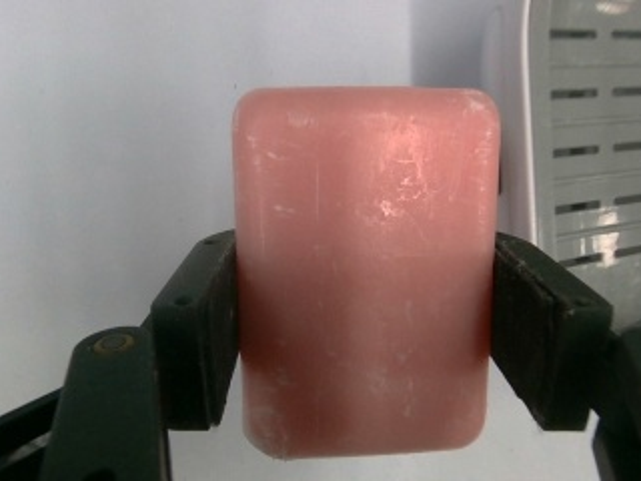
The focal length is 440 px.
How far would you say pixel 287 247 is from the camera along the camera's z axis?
8.4 centimetres

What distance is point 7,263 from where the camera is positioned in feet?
0.52

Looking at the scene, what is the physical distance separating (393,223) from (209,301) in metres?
0.04

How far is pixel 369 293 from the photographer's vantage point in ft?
0.28

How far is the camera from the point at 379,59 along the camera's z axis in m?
0.16

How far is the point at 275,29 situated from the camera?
155 millimetres

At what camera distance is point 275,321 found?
0.09 meters

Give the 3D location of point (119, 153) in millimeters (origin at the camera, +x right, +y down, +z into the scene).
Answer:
(-72, -31, 157)

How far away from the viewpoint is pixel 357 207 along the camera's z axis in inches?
3.24

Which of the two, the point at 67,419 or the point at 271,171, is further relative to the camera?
the point at 271,171

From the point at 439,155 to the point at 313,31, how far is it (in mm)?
98

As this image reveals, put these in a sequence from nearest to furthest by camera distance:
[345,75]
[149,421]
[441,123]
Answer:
[149,421]
[441,123]
[345,75]

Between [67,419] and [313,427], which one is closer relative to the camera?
[67,419]

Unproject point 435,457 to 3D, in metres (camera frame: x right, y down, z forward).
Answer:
(0.047, 0.088, 0.176)

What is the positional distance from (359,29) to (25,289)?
155mm

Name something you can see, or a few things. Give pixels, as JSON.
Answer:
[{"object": "soap dish", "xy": [629, 151]}]

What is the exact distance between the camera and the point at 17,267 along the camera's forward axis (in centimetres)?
15.9

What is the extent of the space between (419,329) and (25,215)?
0.15 metres
